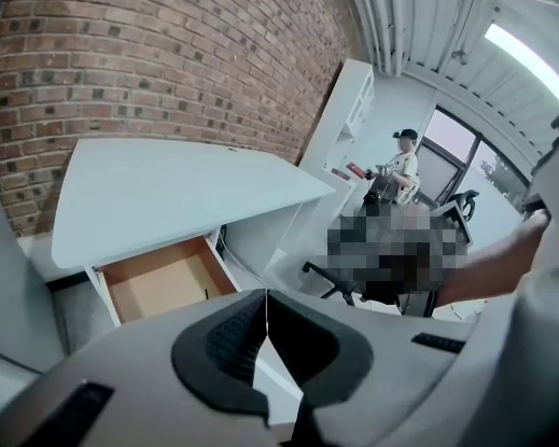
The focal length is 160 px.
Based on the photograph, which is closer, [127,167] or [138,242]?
[138,242]

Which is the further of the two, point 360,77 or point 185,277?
point 360,77

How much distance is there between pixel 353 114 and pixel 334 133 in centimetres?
32.5

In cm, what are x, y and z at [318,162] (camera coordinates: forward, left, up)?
(161.8, -41.3, 63.8)

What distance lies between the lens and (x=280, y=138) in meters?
1.281

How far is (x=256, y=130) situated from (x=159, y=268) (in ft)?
3.343

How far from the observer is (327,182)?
163.1cm

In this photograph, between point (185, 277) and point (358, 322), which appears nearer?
point (358, 322)

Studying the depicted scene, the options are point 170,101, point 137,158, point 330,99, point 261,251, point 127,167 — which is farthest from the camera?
point 330,99

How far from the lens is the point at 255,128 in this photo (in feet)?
3.279

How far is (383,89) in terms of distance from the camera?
1.878m

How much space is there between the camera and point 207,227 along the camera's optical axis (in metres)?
0.292

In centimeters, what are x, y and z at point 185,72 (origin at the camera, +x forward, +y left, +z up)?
(45.4, 38.6, 63.7)

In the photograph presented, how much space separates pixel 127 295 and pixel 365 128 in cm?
311.2

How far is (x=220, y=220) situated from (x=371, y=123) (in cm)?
289.5

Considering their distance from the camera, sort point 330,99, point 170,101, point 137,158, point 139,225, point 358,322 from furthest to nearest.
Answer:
point 330,99 → point 170,101 → point 137,158 → point 139,225 → point 358,322

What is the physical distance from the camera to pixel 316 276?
142.8 cm

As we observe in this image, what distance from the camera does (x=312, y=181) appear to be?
985 mm

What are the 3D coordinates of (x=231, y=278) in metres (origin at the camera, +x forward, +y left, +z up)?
(0.421, 0.129, -0.151)

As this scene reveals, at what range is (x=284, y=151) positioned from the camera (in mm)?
1454

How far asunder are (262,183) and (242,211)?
250mm

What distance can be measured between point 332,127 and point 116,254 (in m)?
1.795

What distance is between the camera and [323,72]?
1.121 metres
